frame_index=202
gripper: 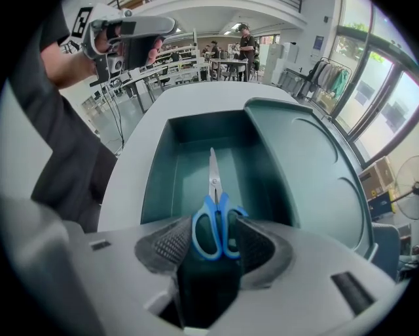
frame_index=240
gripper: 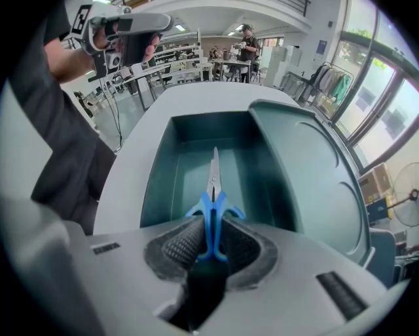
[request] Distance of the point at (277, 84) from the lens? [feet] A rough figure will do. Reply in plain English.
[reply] Seen from the camera, the point at (277, 84) lies at a depth of 9 ft.
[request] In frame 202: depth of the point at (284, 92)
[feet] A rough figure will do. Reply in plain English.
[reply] The estimated depth of the point at (284, 92) from the camera is 1 ft.
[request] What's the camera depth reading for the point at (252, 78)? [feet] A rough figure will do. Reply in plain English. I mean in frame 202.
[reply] The range from the camera to the point at (252, 78) is 9 ft.
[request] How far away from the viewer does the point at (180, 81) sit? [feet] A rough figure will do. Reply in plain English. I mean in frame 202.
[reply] The estimated depth of the point at (180, 81) from the camera is 8 ft.
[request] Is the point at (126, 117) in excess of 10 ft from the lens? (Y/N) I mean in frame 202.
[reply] N.
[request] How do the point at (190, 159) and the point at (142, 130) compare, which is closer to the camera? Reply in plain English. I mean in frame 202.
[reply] Of the point at (190, 159) and the point at (142, 130), the camera is closer to the point at (190, 159).
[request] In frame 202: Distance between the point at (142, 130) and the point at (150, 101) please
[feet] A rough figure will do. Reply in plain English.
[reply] Taking depth into account, the point at (142, 130) and the point at (150, 101) are 9 ft apart.
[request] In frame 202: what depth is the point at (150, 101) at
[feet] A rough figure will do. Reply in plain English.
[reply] The picture puts the point at (150, 101) at a depth of 6 ft.
